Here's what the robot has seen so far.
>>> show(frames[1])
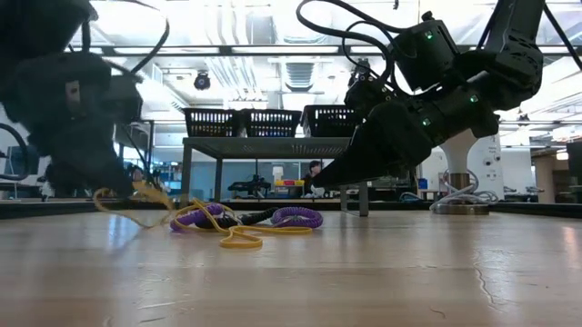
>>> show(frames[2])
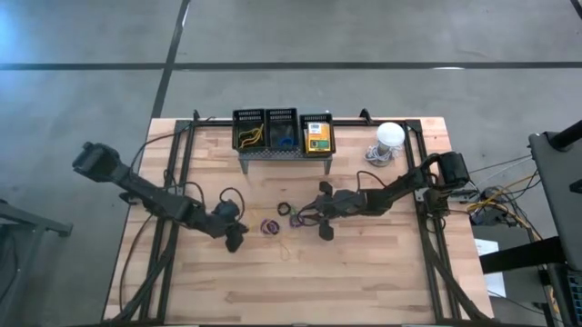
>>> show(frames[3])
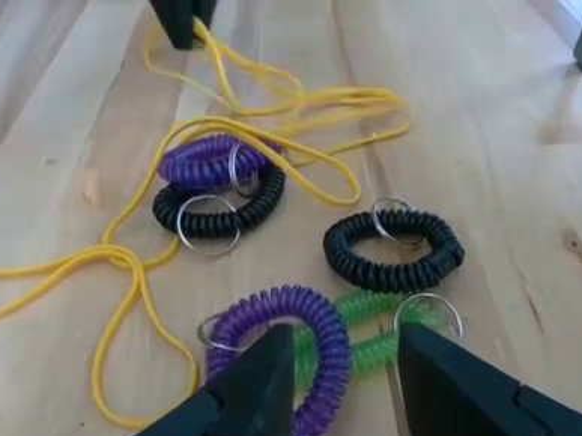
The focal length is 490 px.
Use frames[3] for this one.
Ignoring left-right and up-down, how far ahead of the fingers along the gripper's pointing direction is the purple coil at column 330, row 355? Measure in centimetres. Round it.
3
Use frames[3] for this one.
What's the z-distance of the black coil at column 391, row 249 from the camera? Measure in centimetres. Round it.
19
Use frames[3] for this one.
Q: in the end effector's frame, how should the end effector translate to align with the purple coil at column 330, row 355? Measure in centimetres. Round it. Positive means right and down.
[+0, +2]
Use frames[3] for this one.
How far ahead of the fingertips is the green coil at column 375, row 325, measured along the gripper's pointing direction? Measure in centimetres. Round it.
6
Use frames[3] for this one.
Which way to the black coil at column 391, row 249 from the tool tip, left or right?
right
